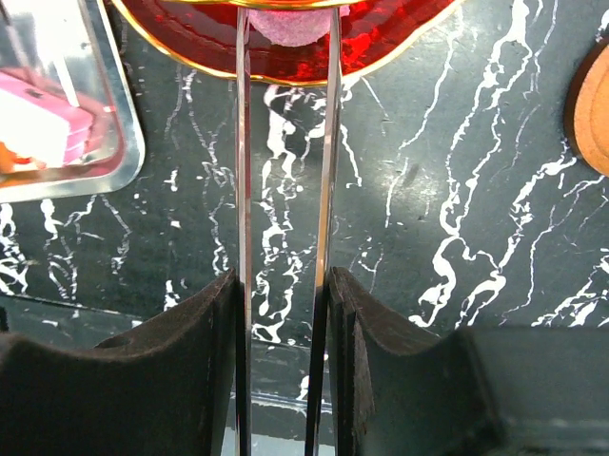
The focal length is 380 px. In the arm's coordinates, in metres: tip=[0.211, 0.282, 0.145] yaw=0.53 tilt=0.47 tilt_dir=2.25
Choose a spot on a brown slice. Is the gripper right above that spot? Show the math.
Brown slice: at (586, 109)
Spot straight below the gripper: (303, 181)
Gap right in the image ≈ 0.178 m
Gap up in the image ≈ 0.053 m
Image right, in the arm's axes = (cos(yaw), sin(yaw)) = (cos(0.53), sin(0.53)) = (0.863, 0.506)
Image up, in the arm's axes = (-sin(yaw), cos(yaw)) = (-0.506, 0.863)
Move = gap right * image right + gap up * image up = 0.178 * (0.863, 0.506) + 0.053 * (-0.506, 0.863) = (0.127, 0.136) m
New position = tip + move = (0.211, 0.282) + (0.127, 0.136) = (0.338, 0.418) m
Length of the move = sqrt(0.127^2 + 0.136^2) = 0.186 m
Lined up (within 0.02 m)? 0.186 >= 0.02, so no
